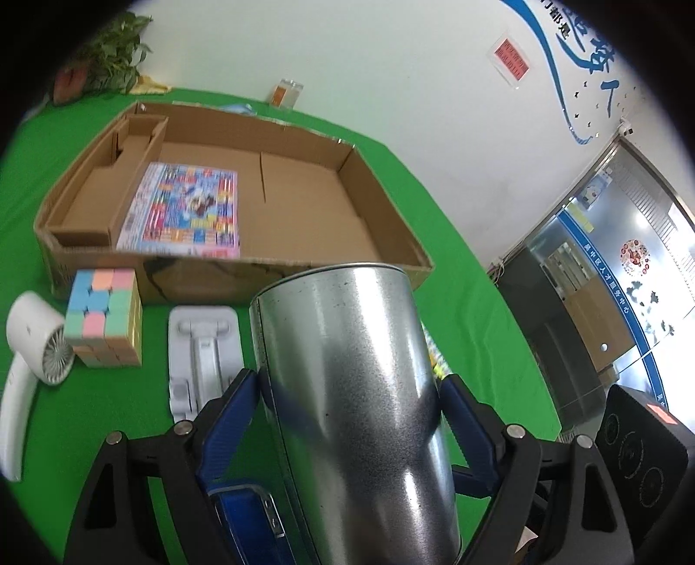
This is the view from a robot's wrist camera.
Prompt: Need depth of point [408, 156] from the camera.
A. 1066 mm
B. 3482 mm
C. 1927 mm
D. 6294 mm
Response: A.

Prompt: Do you think point [312, 244] or point [401, 524] is closer to the camera?
A. point [312, 244]
B. point [401, 524]
Response: B.

Prompt: Point [323, 323] vs point [248, 362], which is nearer the lens?
A. point [323, 323]
B. point [248, 362]
Response: A.

Prompt: What's the spatial distance between point [408, 156] and point [323, 323]?
A. 1877 mm
B. 1197 mm
Response: B.

Prompt: Depth of point [162, 337] from the viewer?
A. 358 mm
B. 49 mm
C. 185 mm
D. 95 mm
Response: C.

Prompt: Does point [381, 377] fall at a range of less than 50 mm from the camera?
A. Yes
B. No
Response: B.

Prompt: Find the real distance, not the image one, between point [162, 337] and point [401, 524].
A. 452 mm
B. 215 mm
Response: B.

